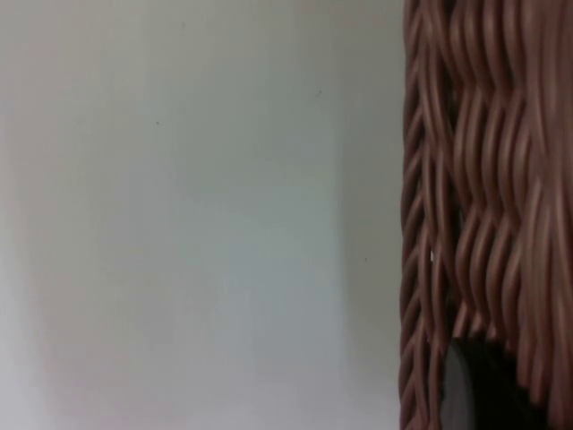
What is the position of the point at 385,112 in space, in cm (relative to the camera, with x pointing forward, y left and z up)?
(28.5, -4.9, 5.8)

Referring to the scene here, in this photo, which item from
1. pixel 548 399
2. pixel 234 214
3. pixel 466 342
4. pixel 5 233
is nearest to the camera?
pixel 548 399

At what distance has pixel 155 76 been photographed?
0.746ft

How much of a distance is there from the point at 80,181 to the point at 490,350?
165 millimetres

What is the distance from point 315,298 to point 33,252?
13.4 centimetres

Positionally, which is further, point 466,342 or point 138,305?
point 138,305

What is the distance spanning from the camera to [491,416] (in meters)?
0.109

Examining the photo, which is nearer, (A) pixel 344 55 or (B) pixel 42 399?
(B) pixel 42 399

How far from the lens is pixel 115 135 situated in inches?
8.81

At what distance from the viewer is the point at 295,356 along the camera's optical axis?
0.927 feet

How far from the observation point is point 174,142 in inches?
9.27

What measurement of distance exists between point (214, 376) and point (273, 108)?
0.425 feet

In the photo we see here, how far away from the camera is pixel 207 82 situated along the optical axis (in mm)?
238

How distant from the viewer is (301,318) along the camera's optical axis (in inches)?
11.04

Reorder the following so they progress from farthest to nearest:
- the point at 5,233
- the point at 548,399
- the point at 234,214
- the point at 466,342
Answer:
the point at 234,214, the point at 5,233, the point at 466,342, the point at 548,399

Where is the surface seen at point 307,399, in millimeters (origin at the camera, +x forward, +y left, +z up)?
(291, -9, -93)

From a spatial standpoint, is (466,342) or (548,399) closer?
(548,399)

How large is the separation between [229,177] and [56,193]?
2.85 inches

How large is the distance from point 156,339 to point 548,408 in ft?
0.580

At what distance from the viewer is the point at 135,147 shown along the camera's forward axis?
22.8 centimetres

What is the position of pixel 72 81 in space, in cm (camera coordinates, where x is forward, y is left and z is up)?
(21.3, 8.4, 5.5)

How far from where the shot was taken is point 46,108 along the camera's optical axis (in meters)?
0.211

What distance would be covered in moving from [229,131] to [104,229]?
0.069 meters
